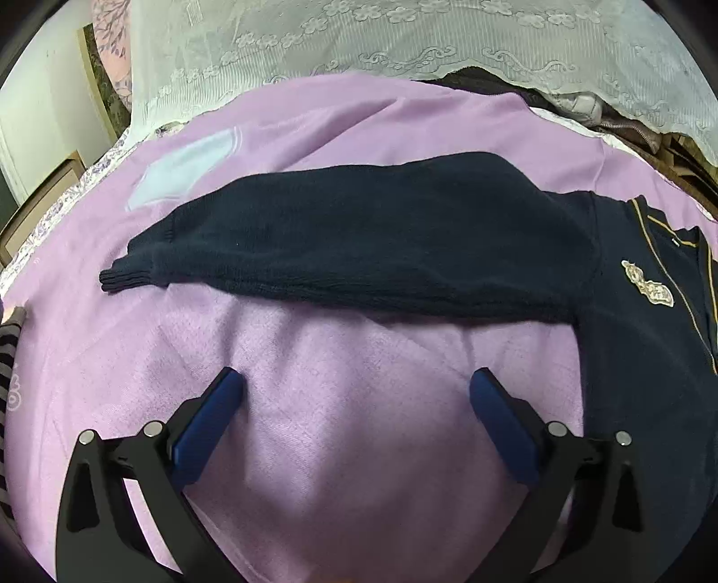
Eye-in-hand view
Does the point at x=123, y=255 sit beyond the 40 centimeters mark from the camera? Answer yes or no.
No
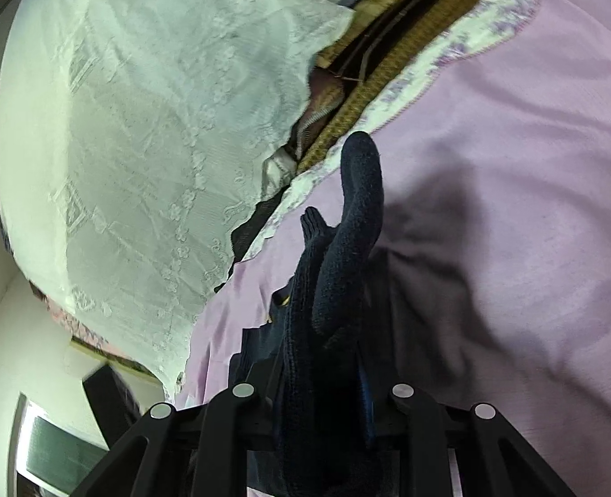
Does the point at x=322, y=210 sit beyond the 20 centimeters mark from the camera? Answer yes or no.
Yes
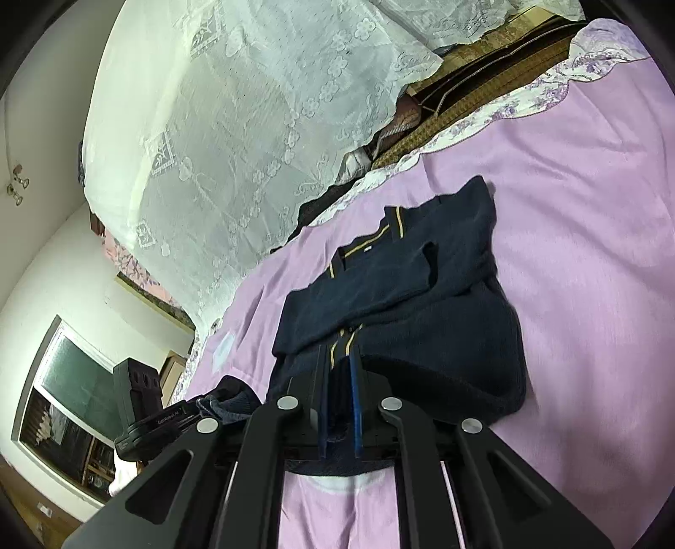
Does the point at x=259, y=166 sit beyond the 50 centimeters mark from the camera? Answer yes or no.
Yes
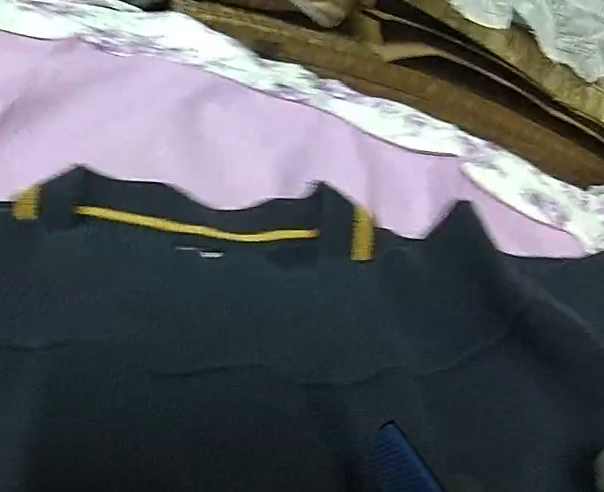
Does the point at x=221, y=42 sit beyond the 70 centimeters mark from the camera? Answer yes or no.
No
